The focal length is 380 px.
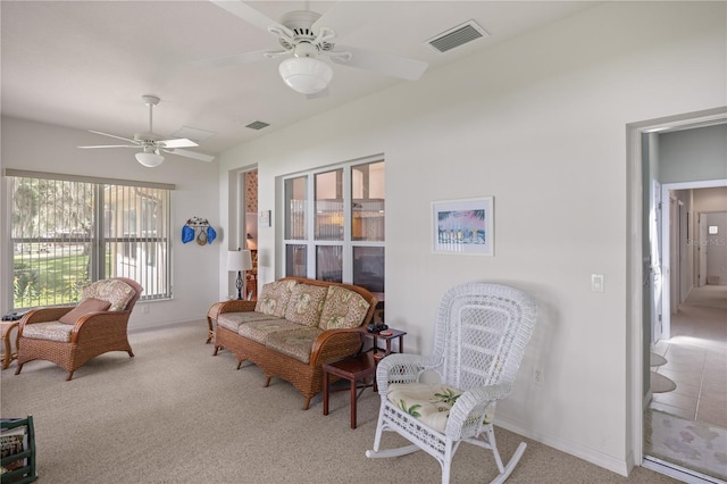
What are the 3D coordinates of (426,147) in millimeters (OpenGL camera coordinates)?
(549, 826, -3342)

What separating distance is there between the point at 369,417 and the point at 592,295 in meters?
1.81

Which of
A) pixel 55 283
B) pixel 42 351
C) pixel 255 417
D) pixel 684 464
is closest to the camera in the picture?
pixel 684 464

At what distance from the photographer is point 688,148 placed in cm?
261

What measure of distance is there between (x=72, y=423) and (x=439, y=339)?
9.16 feet

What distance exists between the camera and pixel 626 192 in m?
2.30

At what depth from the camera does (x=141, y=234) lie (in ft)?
18.8

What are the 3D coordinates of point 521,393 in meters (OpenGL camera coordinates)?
(1.13, -1.08, -2.73)

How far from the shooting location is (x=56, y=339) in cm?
377

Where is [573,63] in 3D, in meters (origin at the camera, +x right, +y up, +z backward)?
(1.37, 1.17, -2.50)

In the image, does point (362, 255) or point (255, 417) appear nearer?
point (255, 417)

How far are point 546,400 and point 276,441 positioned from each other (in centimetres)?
186

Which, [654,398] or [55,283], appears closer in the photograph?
[654,398]

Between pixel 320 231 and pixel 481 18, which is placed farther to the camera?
pixel 320 231

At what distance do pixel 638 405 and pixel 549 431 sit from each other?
0.57 meters

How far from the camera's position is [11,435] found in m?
2.13

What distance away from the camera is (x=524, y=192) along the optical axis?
2.73 metres

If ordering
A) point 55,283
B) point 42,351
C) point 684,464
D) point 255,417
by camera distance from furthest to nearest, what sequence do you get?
point 55,283
point 42,351
point 255,417
point 684,464

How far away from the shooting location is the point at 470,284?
272 centimetres

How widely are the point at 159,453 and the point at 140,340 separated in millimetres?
3093

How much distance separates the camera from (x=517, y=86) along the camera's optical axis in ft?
9.10

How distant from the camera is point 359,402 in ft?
10.6

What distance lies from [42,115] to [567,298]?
5.79 m
